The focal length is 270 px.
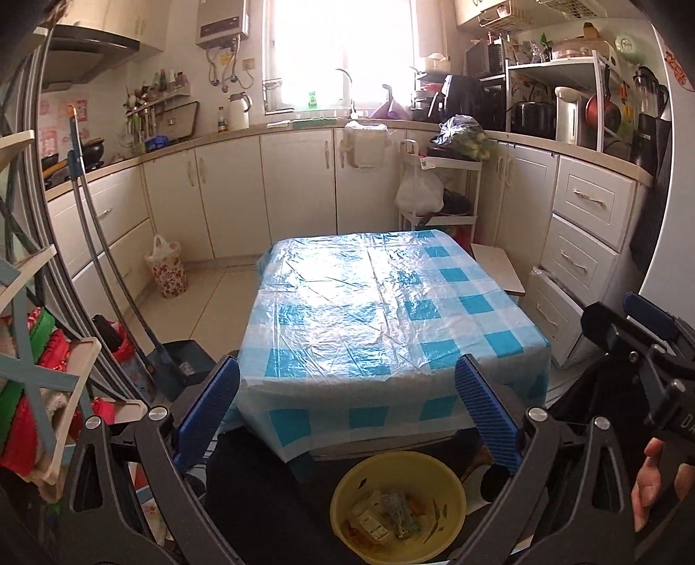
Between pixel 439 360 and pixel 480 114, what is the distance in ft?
4.727

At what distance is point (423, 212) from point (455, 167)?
0.264 metres

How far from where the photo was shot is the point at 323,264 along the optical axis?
23.95 inches

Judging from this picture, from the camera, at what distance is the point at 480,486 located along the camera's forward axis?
398 mm

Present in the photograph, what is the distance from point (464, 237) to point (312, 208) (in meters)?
0.813

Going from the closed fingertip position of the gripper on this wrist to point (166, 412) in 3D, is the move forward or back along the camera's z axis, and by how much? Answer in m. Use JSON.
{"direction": "back", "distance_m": 0.067}

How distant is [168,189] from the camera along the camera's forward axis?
1207mm

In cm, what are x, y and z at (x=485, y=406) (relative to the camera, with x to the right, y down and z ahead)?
(5.1, 4.5, 8.0)

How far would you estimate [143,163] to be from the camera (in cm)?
109.5

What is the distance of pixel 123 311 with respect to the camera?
1005mm

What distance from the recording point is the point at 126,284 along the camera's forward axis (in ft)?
3.406

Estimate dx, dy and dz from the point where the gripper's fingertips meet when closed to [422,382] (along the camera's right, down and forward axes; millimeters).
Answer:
(103, 100, 199)

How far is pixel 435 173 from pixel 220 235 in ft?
3.928

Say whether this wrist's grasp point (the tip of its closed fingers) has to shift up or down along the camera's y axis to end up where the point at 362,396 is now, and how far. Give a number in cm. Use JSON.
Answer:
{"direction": "down", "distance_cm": 11.5}

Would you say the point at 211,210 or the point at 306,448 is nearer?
the point at 306,448

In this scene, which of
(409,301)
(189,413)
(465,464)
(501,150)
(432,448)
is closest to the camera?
(189,413)

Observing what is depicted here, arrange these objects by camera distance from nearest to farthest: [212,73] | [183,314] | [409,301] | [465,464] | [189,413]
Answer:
[189,413] < [409,301] < [465,464] < [183,314] < [212,73]

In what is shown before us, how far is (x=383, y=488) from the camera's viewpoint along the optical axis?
0.473 meters

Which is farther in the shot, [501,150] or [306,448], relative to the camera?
[501,150]

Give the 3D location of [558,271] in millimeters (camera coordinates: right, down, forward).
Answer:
(772, -38, 741)

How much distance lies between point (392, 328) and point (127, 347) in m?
0.780

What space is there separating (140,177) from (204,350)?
108.6cm

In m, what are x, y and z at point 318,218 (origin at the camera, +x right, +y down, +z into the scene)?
(-0.147, -0.339, 1.408)

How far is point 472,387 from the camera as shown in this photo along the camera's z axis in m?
0.093

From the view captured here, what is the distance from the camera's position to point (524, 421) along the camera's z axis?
0.203 ft

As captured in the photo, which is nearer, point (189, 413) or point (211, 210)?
point (189, 413)

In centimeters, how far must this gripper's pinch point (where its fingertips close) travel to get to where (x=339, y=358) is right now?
24.3
